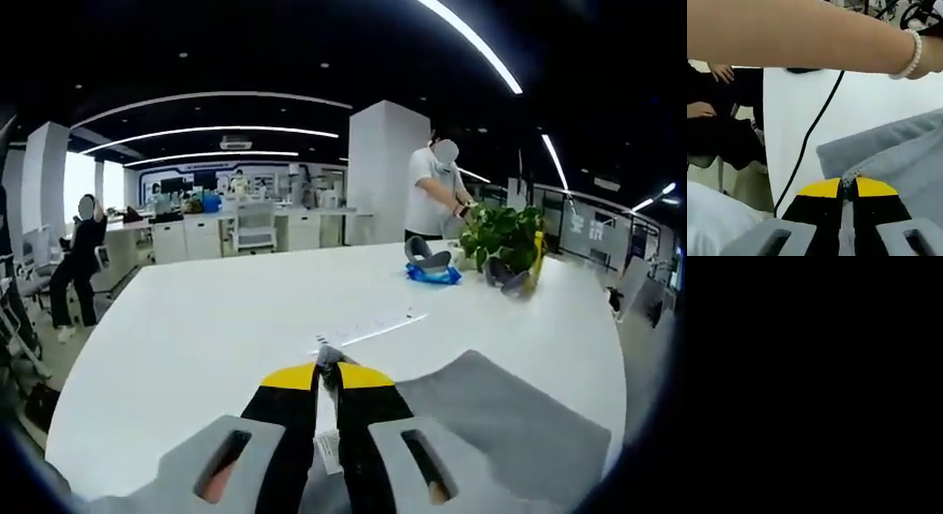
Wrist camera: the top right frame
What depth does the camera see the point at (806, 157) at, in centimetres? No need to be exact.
The camera is 29 cm from the point at (806, 157).
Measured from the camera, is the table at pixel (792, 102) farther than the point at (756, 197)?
No.
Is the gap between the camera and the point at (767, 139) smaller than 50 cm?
Yes.
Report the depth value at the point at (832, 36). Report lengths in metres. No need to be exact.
Estimated at 0.11 m.
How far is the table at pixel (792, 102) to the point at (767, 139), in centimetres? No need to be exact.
Roughly 9 cm.
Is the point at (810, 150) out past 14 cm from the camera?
Yes.
